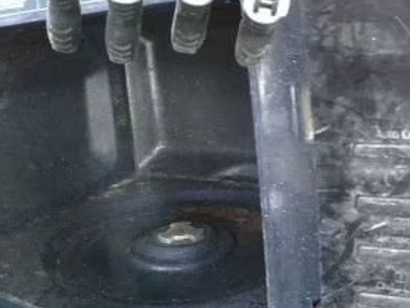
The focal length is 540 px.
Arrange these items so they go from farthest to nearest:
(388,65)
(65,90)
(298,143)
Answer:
1. (65,90)
2. (298,143)
3. (388,65)

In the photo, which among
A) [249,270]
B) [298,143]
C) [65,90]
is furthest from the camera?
[65,90]

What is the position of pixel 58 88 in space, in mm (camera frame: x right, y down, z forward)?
(-152, -66, 546)

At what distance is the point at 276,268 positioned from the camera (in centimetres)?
24.0

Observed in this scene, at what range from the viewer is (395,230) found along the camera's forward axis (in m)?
0.173

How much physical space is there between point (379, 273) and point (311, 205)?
5.0cm

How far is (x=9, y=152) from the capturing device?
0.495 metres

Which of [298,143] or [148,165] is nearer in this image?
[298,143]

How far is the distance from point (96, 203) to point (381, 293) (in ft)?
1.360

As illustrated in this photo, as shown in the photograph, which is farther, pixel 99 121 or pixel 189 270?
pixel 99 121

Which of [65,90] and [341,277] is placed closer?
[341,277]

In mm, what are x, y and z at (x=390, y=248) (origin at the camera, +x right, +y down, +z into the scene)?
(62, 33, 175)

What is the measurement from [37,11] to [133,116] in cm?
34.2

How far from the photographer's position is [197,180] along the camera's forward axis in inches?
23.83

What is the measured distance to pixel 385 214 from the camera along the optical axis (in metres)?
0.174

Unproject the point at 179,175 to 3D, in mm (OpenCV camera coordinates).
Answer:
(-29, 26, 623)

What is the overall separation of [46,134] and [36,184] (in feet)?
0.173

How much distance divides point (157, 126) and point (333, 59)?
0.490 m

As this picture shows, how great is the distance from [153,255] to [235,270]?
70mm

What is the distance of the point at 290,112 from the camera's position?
215 mm

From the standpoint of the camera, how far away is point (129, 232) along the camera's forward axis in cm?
47.6

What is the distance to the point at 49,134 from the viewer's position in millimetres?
539

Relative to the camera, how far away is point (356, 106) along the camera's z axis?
6.71 inches
